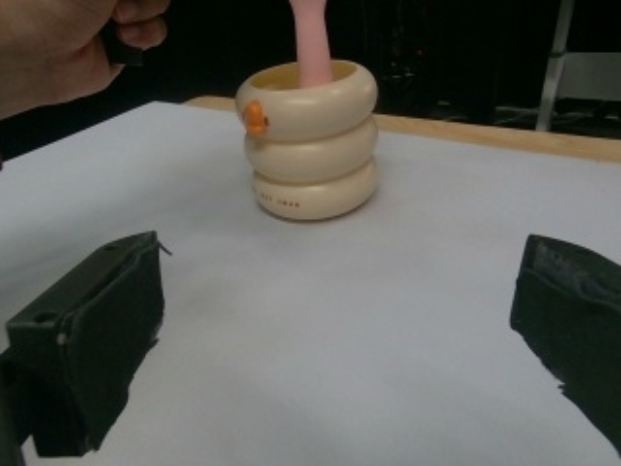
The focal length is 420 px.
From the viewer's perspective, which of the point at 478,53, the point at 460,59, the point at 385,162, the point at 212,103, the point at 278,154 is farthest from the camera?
the point at 460,59

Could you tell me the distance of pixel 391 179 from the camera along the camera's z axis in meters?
0.362

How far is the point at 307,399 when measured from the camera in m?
0.197

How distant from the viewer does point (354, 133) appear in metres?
0.292

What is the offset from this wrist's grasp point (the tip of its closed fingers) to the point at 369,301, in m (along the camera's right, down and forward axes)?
(0.029, 0.033, 0.132)

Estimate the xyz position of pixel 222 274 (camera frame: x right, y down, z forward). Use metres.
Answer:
(-0.059, 0.028, 0.280)

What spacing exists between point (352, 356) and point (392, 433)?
0.044 m

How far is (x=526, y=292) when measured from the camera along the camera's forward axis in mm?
85

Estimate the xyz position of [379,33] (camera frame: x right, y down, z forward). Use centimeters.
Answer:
(24.9, -72.5, 154.4)

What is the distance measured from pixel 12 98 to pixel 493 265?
27.9cm

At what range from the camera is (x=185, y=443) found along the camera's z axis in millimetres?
184

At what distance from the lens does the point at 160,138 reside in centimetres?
51.7

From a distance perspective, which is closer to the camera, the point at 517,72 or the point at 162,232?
the point at 162,232

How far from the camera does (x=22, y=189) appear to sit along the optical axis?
439mm

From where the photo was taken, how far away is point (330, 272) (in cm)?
26.9

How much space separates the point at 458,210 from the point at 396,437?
183mm

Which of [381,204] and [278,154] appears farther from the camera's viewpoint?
[381,204]

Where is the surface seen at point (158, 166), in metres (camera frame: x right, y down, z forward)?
(-0.164, -0.072, 0.448)

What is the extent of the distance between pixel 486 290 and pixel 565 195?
12.7 centimetres

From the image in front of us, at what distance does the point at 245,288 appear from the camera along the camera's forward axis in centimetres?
26.6

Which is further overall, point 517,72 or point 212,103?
point 517,72

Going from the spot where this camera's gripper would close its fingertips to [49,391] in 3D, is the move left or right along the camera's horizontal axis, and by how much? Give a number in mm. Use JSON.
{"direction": "left", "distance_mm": 44}

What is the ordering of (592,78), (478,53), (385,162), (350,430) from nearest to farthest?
(350,430) < (385,162) < (592,78) < (478,53)

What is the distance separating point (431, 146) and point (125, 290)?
377 mm

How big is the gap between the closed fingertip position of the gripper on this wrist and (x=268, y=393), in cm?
11.6

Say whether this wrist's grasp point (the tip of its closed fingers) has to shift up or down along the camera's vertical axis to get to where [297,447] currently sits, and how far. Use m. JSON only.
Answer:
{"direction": "down", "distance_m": 0.084}

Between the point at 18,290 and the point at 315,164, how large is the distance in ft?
0.750
